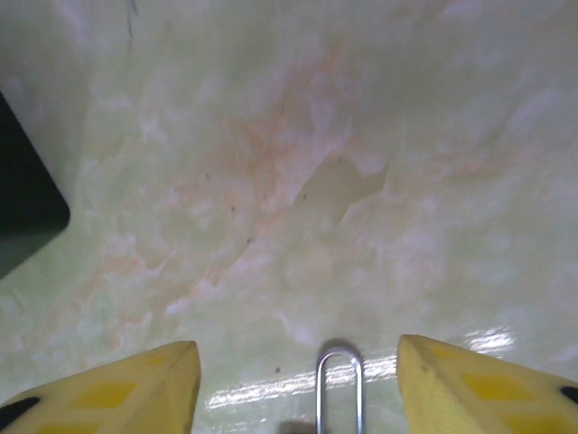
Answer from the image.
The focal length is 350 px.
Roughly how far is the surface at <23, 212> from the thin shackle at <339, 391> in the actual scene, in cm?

19.3 cm

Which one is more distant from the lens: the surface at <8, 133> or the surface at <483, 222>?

the surface at <8, 133>

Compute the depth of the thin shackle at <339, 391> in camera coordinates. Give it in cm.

18.3 cm

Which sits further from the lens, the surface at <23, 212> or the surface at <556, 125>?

the surface at <23, 212>

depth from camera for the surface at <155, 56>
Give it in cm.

18.6 cm

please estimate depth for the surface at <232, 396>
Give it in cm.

19.8 cm

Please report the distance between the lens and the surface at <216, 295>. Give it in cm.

19.4 cm

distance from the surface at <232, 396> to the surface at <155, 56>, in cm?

19.2 cm

